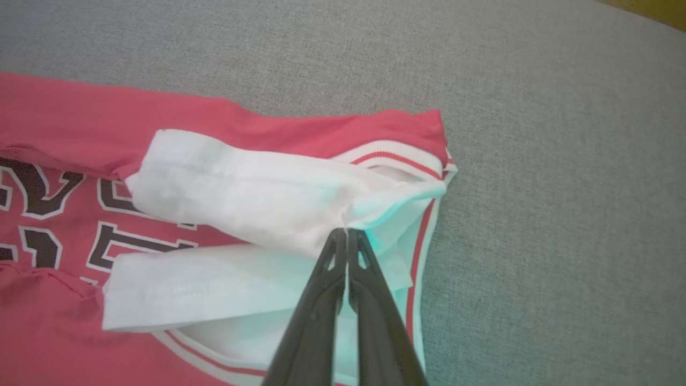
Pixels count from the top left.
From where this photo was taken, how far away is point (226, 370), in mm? 115
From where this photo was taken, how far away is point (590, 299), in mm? 141
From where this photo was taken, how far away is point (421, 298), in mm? 139
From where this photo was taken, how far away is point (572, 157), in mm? 165
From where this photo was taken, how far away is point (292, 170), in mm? 104
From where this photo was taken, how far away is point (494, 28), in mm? 199
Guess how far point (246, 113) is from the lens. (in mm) 151
